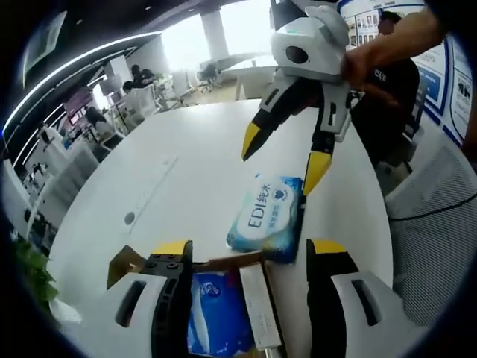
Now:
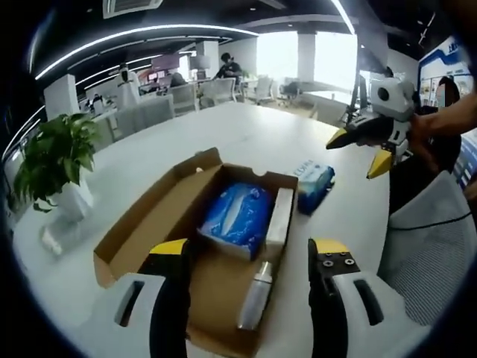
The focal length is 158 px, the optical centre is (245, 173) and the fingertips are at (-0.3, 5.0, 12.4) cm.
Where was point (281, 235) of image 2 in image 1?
[271, 333]
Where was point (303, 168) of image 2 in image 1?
[260, 209]
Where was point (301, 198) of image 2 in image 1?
[274, 254]
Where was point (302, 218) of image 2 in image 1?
[285, 268]
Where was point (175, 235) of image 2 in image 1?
out of view
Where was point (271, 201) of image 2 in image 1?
[238, 291]
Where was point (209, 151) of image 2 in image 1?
[125, 249]
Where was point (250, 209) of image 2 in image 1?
[217, 312]
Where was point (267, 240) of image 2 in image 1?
[258, 347]
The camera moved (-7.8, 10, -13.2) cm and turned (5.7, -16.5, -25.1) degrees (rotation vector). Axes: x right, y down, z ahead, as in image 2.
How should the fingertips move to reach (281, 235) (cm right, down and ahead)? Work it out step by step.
Same point in image 1: (271, 333)
Lens distortion: too large to triangulate
Depth by eye ~ 21.1 cm
Right of the camera ~ 5.2 cm
Down from the camera ~ 8.9 cm
From the fingertips = (right, down, depth) - fingertips = (5.2, 8.9, 21.1) - (-0.3, 5.0, 12.4) = (5.5, 3.9, 8.7) cm
If I closed now, would that point be between the fingertips? no
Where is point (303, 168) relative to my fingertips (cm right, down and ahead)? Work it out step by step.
Same point in image 1: (260, 209)
Lens distortion: small
With the camera's turn undone = (260, 209) rotated by (-5.7, 16.5, 25.1) degrees = (286, 242)
Parallax in y = 242 - 168 = 74 px
Pixels from centre = 242 - 173 = 69 px
Depth = (focal length * move down - pixels from centre * move ahead) / parallax = (158 * 10 - 69 * (-13.2)) / 74 = (1580 - (-910.8)) / 74 = 2490.8 / 74 = 33.7 cm
Right of the camera ~ 13.0 cm
Down from the camera ~ -1.0 cm
From the fingertips = (right, down, depth) - fingertips = (13.0, -1.0, 33.7) - (-0.3, 5.0, 12.4) = (13.3, -6.0, 21.3) cm
If I closed now, would that point be between the fingertips? no
